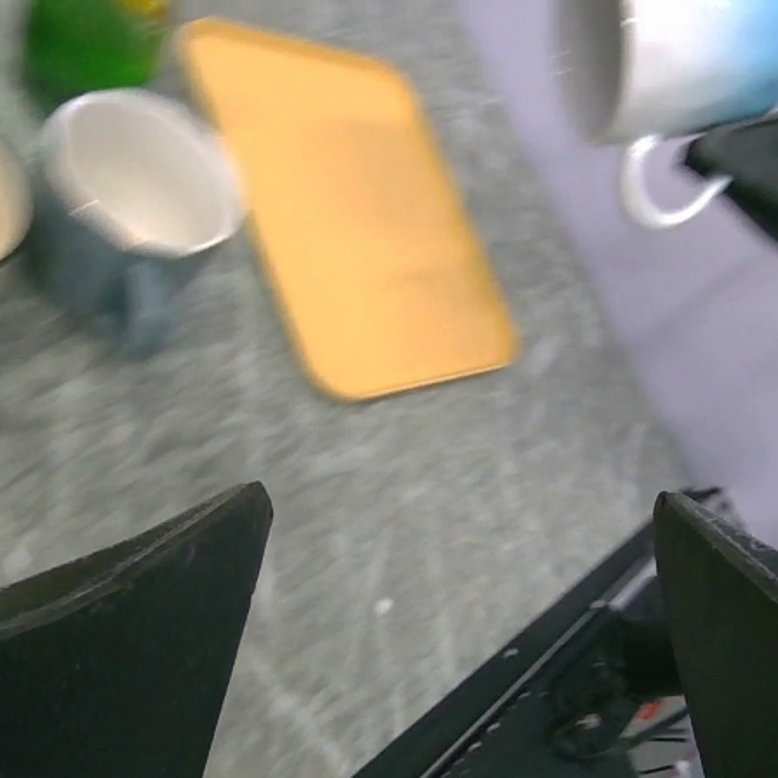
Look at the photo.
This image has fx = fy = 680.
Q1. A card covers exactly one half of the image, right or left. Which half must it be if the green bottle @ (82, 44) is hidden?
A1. left

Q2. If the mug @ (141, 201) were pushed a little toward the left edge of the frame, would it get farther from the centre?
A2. yes

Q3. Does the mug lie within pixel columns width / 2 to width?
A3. no

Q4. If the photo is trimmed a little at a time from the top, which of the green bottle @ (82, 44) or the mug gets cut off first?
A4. the green bottle

